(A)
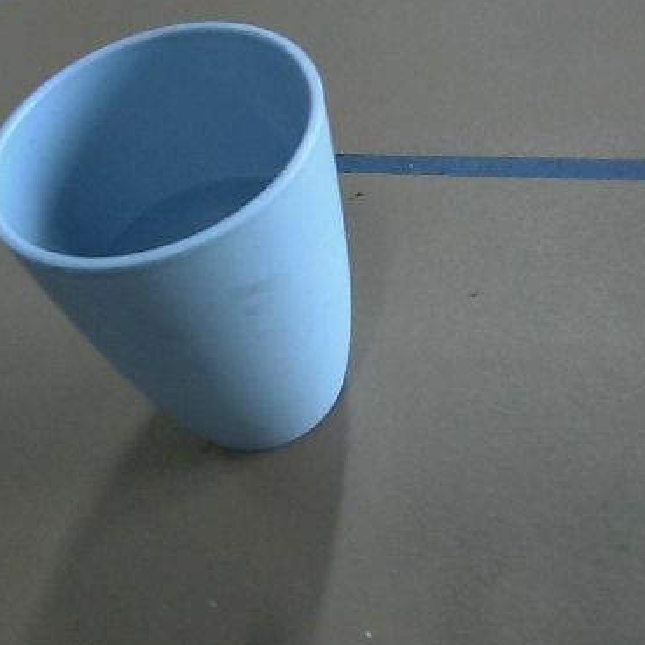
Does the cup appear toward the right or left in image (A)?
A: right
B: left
B

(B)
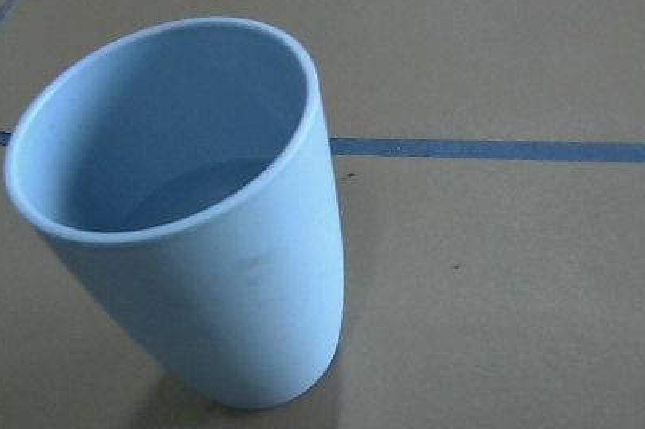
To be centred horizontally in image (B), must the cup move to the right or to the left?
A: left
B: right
B

